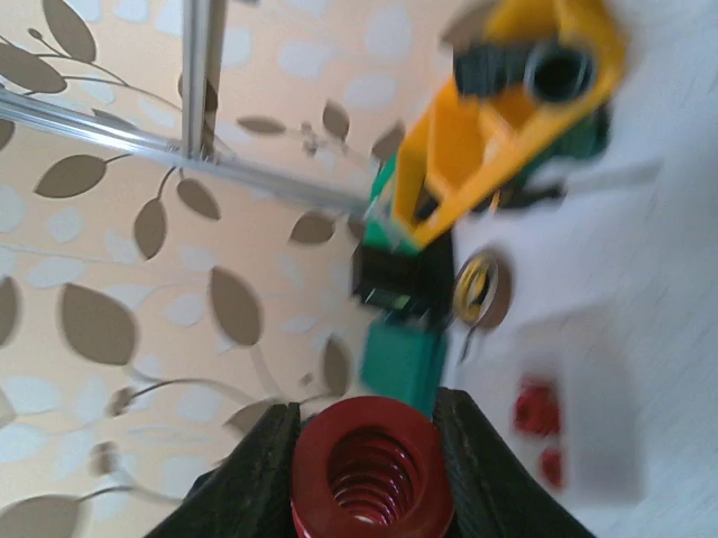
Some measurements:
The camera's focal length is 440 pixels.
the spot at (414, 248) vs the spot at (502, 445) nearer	The spot at (502, 445).
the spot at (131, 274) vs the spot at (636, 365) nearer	The spot at (636, 365).
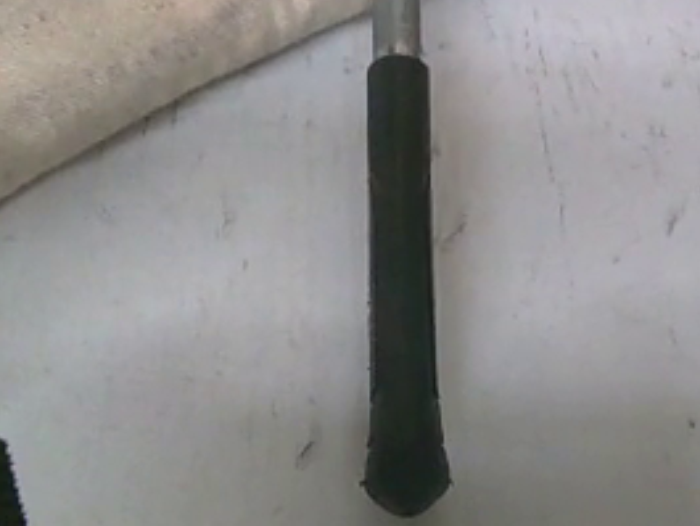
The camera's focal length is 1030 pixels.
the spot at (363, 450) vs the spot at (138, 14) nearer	The spot at (363, 450).
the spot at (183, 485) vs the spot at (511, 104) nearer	The spot at (183, 485).
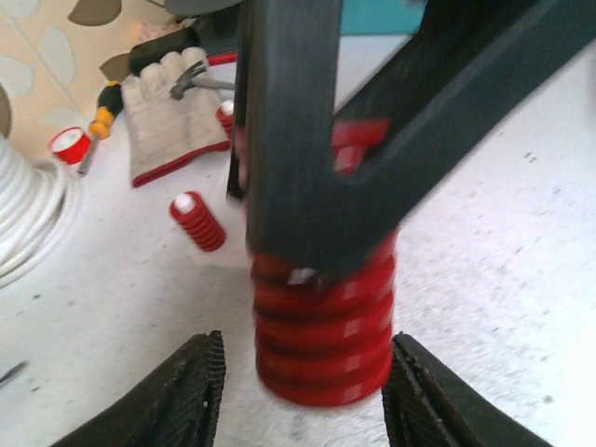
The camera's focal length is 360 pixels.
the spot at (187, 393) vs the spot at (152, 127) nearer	The spot at (187, 393).
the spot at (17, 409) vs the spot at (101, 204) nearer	The spot at (17, 409).
